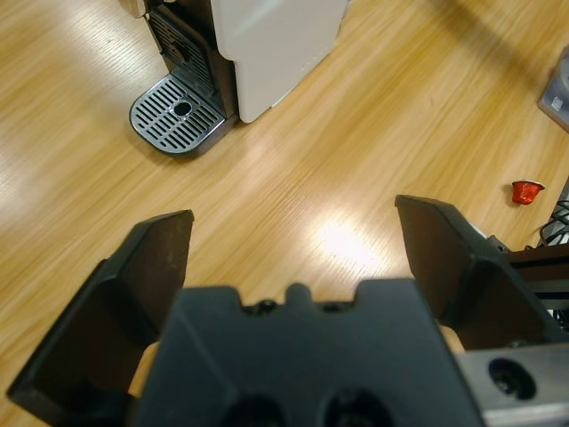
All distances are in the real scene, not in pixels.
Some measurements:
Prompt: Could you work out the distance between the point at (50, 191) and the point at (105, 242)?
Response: Roughly 0.081 meters.

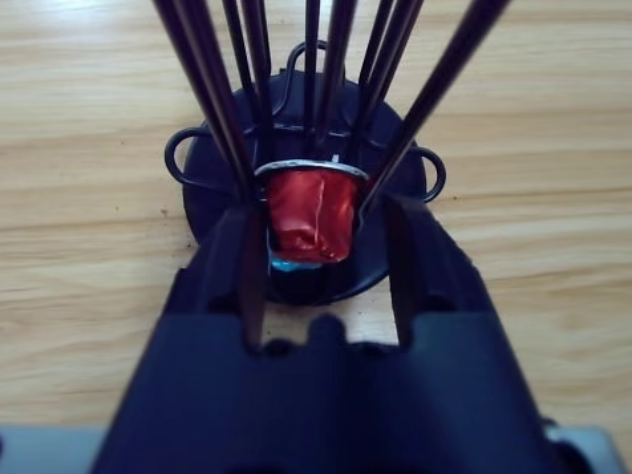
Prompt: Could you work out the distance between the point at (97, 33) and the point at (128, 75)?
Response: Roughly 0.028 meters.

